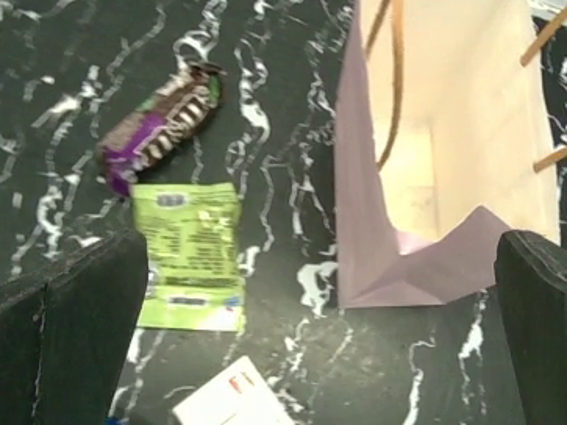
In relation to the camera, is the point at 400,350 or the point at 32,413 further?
the point at 400,350

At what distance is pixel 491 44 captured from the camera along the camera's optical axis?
0.333 m

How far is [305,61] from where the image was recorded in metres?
0.502

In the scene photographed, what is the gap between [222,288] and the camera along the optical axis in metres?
0.444

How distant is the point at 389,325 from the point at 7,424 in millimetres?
382

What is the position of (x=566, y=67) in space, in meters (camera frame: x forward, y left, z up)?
(0.517, -0.253, 0.129)

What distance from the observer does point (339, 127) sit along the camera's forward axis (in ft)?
1.418

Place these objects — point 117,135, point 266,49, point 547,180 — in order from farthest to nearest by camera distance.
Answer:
point 266,49 → point 117,135 → point 547,180

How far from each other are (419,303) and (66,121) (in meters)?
0.297

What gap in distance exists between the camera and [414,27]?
33.1cm

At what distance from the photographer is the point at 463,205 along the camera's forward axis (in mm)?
393

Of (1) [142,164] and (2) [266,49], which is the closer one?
(1) [142,164]

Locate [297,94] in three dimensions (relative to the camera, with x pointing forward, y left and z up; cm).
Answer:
(49.4, -1.2, 9.5)

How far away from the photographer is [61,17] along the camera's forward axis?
19.57 inches

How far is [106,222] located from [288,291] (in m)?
0.139

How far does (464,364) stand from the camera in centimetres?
44.8

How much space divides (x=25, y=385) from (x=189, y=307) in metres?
0.345

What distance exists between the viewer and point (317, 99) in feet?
1.621

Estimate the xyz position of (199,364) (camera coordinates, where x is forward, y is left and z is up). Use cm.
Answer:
(43.9, 5.6, -10.4)

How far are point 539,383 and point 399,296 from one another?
0.329 metres

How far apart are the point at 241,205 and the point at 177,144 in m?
0.068

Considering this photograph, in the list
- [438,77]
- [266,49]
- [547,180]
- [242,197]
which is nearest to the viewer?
[547,180]

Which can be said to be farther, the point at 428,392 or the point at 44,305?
the point at 428,392
